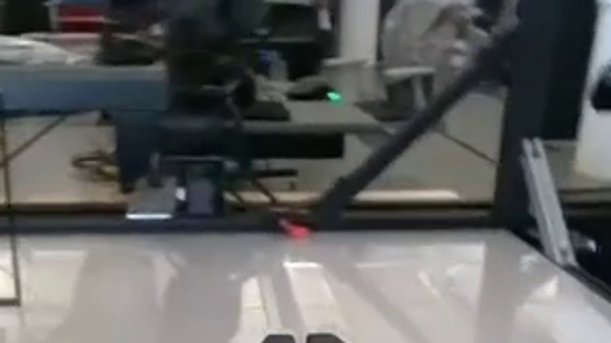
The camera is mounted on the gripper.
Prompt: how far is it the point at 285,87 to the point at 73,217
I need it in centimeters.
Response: 76.9 cm

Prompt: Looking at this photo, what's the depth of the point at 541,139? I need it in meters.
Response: 0.785 m

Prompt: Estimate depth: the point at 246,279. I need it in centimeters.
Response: 62.1 cm

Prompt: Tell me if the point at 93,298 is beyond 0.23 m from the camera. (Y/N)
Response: Y

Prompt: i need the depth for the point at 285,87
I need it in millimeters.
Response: 1444 mm

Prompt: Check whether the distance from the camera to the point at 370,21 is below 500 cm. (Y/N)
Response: Y

